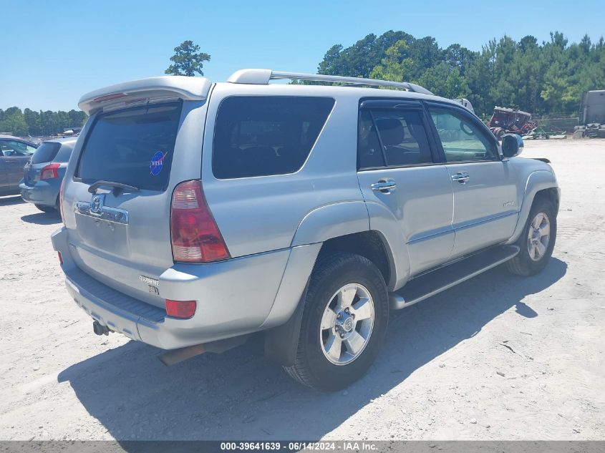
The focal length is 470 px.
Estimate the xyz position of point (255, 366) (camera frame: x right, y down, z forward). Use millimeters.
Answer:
(-354, 1063, 3568)

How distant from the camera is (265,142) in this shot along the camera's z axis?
281 cm

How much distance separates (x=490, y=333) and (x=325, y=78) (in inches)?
99.2

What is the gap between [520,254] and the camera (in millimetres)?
5105

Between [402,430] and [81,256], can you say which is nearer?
[402,430]

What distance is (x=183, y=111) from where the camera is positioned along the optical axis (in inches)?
102

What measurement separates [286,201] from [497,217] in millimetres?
2621

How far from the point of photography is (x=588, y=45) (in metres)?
57.7

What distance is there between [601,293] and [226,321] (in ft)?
13.6

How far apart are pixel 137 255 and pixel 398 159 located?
2028 millimetres

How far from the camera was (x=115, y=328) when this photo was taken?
2.82 m

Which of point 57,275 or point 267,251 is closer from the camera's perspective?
point 267,251

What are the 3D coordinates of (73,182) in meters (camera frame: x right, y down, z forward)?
(-1.68, -0.33, 3.44)

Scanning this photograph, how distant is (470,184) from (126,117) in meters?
2.86

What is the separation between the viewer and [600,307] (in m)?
4.46

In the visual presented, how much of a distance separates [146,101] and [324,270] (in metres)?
1.52

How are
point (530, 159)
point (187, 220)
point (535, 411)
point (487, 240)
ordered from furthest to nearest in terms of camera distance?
1. point (530, 159)
2. point (487, 240)
3. point (535, 411)
4. point (187, 220)

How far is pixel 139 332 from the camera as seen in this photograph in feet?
8.65

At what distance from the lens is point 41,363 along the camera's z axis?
3738mm

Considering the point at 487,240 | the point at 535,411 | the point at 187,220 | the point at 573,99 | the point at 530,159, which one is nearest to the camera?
the point at 187,220

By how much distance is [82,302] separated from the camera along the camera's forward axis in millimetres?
3117

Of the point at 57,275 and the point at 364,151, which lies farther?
the point at 57,275

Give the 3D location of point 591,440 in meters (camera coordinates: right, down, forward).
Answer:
(1.63, 1.21, 2.64)
